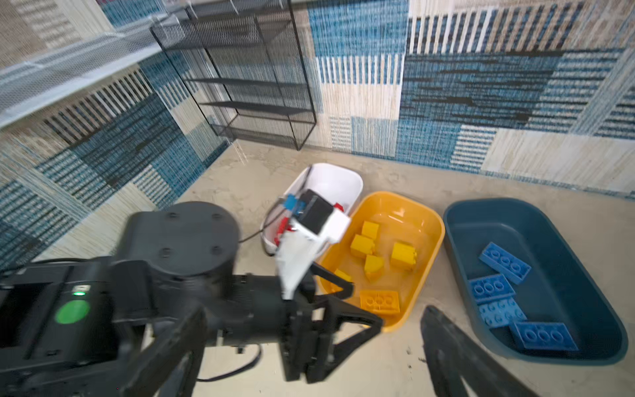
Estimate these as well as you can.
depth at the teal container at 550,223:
0.376 m.
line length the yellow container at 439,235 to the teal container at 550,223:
0.174 m.
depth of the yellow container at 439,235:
0.411 m.
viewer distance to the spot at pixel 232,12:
0.532 m.
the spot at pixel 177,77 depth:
0.695 m.
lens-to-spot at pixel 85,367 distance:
0.139 m.
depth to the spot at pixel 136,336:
0.154 m.
